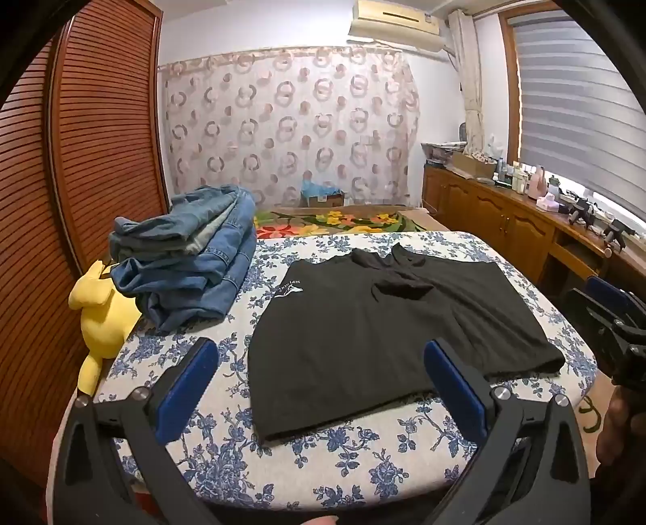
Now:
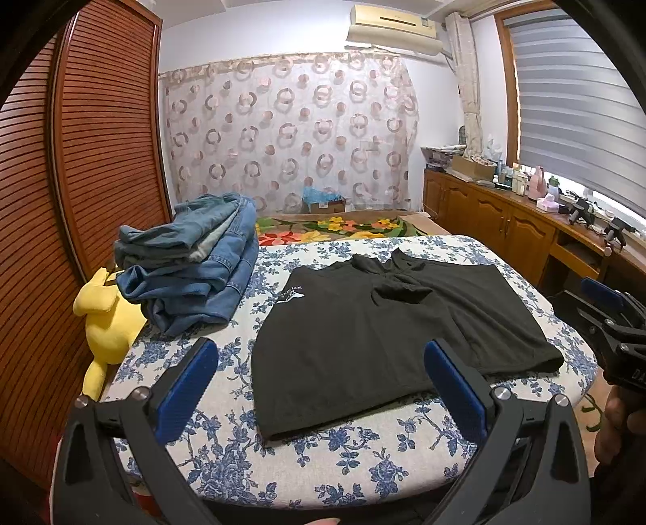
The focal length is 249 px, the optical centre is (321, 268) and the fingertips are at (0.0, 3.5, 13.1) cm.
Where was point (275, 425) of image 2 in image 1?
[272, 425]
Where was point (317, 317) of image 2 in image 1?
[316, 312]
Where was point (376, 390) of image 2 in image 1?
[376, 389]
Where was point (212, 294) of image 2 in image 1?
[208, 287]
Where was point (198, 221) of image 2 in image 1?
[195, 213]
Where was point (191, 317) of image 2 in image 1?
[186, 311]
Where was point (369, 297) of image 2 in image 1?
[369, 293]
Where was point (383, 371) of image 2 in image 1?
[384, 369]
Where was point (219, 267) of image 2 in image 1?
[215, 260]
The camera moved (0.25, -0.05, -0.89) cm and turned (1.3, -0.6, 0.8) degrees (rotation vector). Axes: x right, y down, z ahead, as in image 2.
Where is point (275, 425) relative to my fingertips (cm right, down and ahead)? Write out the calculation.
Match in image 1: (272, 425)
Lens distortion: too large to triangulate
Depth by eye ≈ 18.3 cm
Right of the camera ≈ -4.1 cm
Down from the camera ≈ 13.8 cm
From the fingertips = (right, down, depth) − fingertips = (-4.1, 13.8, 18.3) − (0.0, 3.5, 13.1) = (-4.1, 10.3, 5.2) cm
If I closed now, would that point be between the fingertips? no
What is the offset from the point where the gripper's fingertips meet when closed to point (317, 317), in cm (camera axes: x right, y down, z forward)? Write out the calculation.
Match in image 1: (316, 312)
Lens distortion: small
Without the rotation = (316, 312) rotated by (-1.3, 0.6, -0.8) degrees = (319, 318)
Shift in x = 319 − 317 = 2 px, too small to triangulate
Depth by eye ≈ 31.5 cm
Right of the camera = (x − centre x) × depth / focal length = (317 − 321) × 31.5 / 249 = -0.5 cm
Down from the camera = (y − centre y) × depth / focal length = (317 − 268) × 31.5 / 249 = 6.2 cm
From the fingertips = (right, down, depth) − fingertips = (-0.5, 6.2, 31.5) − (0.0, 3.5, 13.1) = (-0.5, 2.7, 18.4) cm
If I closed now, would that point be between the fingertips? no
